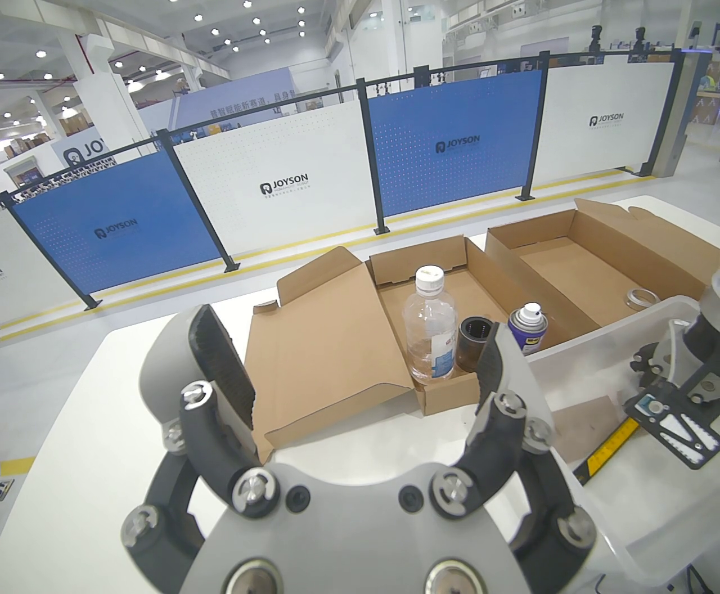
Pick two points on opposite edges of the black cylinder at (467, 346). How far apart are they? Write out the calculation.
Actual size ≈ 7.9 cm
Edge pixels: (459, 366), (479, 317)
Apparent size = sqrt((479 - 459)^2 + (366 - 317)^2) = 53 px
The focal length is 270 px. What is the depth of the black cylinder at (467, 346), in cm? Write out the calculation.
Distance = focal length * actual size / apparent size = 270 * 7.9 / 53 = 40.2 cm
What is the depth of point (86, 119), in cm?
263.5
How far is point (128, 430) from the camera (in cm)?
42.4
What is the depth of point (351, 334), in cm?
42.9
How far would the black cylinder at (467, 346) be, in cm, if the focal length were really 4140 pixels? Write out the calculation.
Distance = focal length * actual size / apparent size = 4140 * 7.9 / 53 = 617.1 cm
